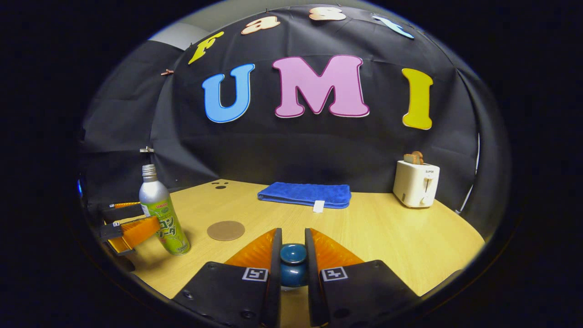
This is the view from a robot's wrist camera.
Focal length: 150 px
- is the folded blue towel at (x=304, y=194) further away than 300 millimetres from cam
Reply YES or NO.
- YES
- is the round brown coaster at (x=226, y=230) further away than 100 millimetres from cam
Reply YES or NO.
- YES
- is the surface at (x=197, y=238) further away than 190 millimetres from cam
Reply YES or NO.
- YES
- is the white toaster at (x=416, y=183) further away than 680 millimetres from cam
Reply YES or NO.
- NO
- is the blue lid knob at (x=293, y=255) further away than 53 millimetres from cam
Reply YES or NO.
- YES
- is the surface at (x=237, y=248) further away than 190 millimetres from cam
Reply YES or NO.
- YES
